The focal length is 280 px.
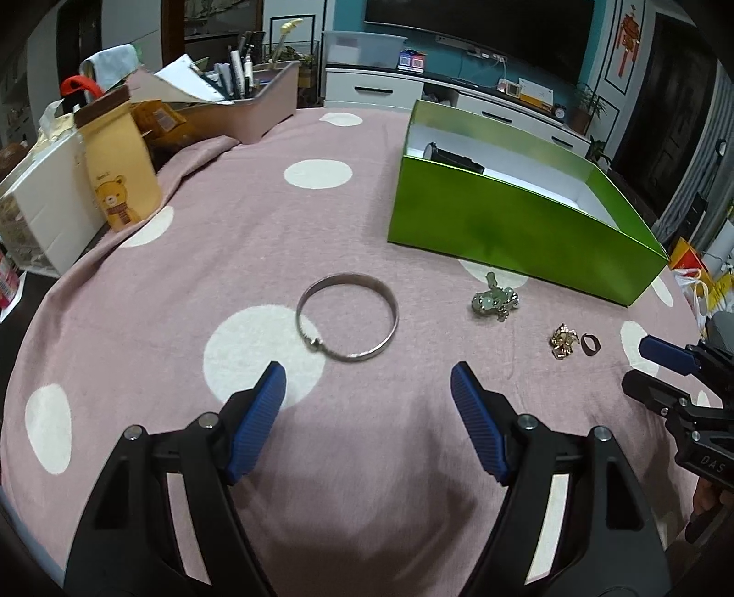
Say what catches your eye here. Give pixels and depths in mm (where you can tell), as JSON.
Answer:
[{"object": "green beaded charm", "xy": [497, 302], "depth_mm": 171}, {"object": "small dark ring", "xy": [591, 343]}, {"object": "silver bangle", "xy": [347, 317]}]

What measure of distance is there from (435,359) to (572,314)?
140 mm

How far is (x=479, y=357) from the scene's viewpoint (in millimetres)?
162

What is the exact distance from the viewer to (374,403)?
13.9 centimetres

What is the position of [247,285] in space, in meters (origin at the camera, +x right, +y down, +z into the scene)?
(-0.081, -0.004, 0.179)

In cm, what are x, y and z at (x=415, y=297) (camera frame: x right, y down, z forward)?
(3.3, 0.4, 18.7)

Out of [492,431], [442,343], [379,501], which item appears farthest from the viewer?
[442,343]

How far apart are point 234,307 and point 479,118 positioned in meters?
0.343

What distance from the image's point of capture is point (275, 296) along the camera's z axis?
176mm

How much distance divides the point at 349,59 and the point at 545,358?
1849 mm

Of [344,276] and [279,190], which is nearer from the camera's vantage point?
[344,276]

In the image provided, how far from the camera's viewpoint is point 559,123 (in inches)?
56.40

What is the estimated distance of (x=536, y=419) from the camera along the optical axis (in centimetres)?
7.0

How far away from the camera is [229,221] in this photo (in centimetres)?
21.8

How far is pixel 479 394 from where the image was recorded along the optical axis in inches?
3.57

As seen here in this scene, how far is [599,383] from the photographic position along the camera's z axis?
0.153 m

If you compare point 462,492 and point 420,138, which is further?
point 420,138

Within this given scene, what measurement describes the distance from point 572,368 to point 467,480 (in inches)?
4.55
